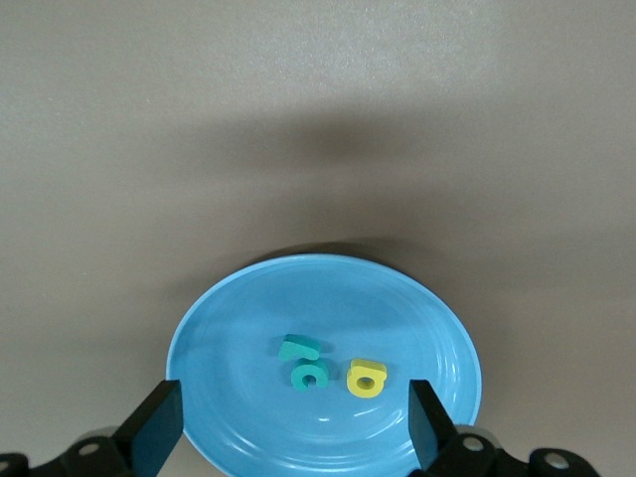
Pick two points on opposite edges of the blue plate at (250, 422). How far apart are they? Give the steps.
True size ≈ 18.9 cm
Opposite edges: (167, 365), (478, 365)
Size in the image = 478 - 167 = 311 px
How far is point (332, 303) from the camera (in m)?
0.239
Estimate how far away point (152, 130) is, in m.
0.212
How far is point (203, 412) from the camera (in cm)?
26.2
